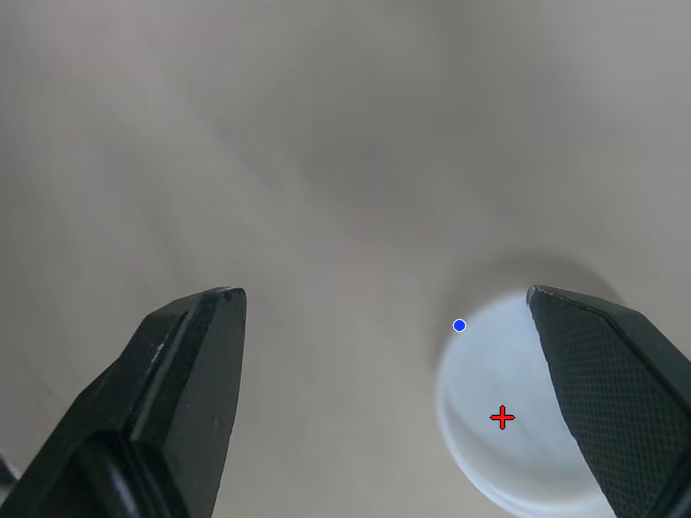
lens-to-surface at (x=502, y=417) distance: 13.3 cm
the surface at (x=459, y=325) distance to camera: 14.0 cm
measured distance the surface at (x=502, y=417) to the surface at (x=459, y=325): 3.1 cm
